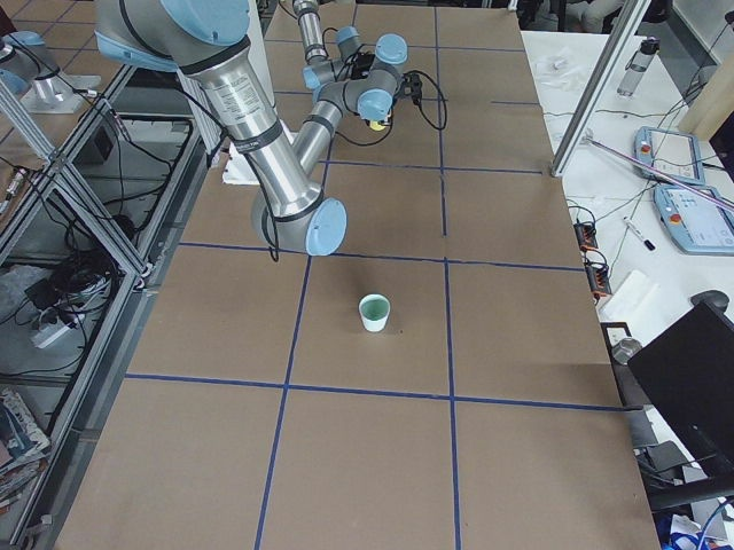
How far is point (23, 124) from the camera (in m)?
1.420
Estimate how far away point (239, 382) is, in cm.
102.7
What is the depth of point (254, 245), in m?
1.262
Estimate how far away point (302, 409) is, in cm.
98.8
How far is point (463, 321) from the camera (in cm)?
112.2
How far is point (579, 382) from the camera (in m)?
1.030
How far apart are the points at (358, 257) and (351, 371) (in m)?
0.350
